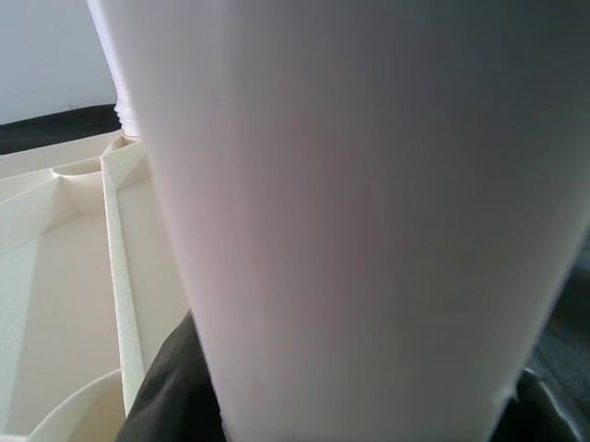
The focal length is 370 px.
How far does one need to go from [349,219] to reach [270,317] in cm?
2.2

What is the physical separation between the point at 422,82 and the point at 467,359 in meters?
0.044

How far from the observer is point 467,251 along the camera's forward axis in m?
0.053

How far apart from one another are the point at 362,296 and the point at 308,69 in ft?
0.109

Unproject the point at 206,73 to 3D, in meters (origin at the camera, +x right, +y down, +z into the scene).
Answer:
(-0.013, -0.021, 0.055)

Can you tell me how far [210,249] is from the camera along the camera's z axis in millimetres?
65

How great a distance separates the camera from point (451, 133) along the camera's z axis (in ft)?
0.155

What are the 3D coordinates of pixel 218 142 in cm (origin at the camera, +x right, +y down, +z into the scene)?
(-1.2, -1.1, 5.7)

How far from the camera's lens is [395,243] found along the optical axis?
0.053m

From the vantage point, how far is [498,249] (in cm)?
5.4

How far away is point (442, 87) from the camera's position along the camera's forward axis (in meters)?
0.046

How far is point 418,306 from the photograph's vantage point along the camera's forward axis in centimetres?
5.6

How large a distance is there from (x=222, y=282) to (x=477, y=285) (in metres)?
0.041

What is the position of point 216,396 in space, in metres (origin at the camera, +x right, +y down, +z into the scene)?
(-0.014, 0.032, 0.066)

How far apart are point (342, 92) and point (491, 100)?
18mm

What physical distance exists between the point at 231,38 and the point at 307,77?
12mm

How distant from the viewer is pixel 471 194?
50 millimetres

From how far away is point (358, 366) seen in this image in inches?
2.39
